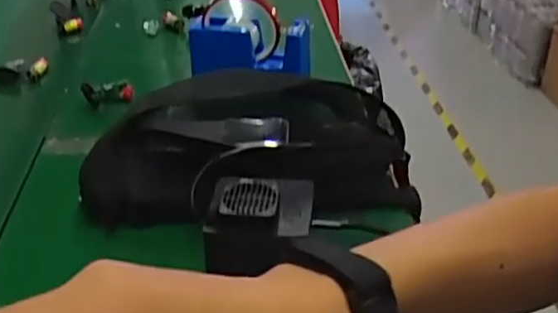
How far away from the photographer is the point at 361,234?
0.501m

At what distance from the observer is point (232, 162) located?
19.69 inches

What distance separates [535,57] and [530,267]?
2.473m

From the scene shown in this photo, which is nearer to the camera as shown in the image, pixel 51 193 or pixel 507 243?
pixel 507 243

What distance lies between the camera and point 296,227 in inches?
18.02

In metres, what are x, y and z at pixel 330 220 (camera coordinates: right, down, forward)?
(0.039, 0.050, 0.502)

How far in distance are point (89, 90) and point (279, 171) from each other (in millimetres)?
298

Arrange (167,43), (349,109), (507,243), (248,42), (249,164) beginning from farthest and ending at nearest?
(167,43) > (248,42) > (349,109) > (249,164) > (507,243)

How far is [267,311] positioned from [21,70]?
66.7 centimetres

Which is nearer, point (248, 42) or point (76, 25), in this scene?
point (248, 42)

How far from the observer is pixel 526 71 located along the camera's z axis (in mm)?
2607

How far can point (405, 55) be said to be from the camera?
2.851 m

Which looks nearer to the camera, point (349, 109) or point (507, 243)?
point (507, 243)

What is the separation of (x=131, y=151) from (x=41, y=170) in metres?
0.158

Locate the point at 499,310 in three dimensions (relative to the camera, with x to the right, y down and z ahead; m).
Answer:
(0.123, 0.087, 0.371)

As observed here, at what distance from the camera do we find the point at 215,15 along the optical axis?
0.753m

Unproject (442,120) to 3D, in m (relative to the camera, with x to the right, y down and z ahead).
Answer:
(0.575, -0.127, 2.356)

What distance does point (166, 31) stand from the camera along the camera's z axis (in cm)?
92.2

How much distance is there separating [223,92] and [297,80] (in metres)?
0.078

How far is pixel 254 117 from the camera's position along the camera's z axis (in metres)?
0.584

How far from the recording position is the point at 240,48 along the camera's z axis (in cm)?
73.5

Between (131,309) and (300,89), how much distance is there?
393 mm

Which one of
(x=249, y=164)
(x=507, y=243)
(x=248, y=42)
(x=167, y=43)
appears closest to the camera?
(x=507, y=243)
